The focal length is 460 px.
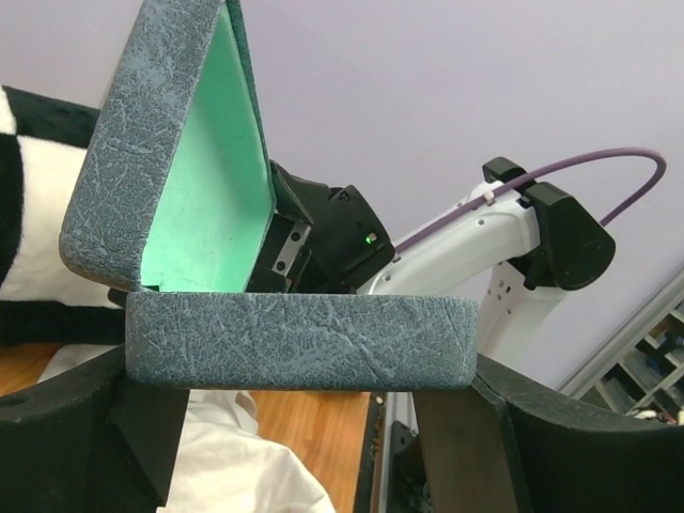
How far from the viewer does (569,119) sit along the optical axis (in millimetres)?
783

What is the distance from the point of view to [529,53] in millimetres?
766

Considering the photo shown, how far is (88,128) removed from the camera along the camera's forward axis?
0.449m

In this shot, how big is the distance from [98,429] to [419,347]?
56mm

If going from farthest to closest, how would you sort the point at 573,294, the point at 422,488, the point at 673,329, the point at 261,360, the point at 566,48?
the point at 673,329 → the point at 573,294 → the point at 566,48 → the point at 422,488 → the point at 261,360

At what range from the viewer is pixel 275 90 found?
2.710 feet

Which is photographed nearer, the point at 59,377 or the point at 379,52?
the point at 59,377

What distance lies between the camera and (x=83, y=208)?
8.1cm

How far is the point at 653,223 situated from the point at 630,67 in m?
0.257

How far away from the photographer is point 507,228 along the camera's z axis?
408 millimetres

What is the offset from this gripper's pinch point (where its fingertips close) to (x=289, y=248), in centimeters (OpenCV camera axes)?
(-2.3, -2.5, 15.5)

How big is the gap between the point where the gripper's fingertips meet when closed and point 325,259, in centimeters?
21.4

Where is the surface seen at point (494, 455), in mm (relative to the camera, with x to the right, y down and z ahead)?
(27, 36, 84)

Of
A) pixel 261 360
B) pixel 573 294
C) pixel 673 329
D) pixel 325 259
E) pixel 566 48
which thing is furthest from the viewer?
pixel 673 329

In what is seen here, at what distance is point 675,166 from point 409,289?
2.078ft

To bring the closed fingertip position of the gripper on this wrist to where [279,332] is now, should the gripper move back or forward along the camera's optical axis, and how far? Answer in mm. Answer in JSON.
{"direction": "back", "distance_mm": 71}

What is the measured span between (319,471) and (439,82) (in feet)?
2.072

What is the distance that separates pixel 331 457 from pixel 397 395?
0.252 m

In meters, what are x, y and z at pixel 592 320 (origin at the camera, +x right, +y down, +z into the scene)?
(0.447, 0.114, 0.856)

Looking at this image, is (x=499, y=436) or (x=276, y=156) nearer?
(x=499, y=436)

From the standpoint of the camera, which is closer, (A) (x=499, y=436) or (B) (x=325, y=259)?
(A) (x=499, y=436)

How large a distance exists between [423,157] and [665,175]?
1.272ft

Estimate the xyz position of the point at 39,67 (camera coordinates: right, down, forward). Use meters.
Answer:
(-0.456, -0.284, 0.657)

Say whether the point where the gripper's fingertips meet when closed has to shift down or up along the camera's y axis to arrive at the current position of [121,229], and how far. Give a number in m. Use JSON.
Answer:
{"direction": "up", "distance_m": 0.025}

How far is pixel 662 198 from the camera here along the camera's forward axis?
79.6 centimetres

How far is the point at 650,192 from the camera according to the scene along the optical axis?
796mm

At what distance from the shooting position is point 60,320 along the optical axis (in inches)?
15.35
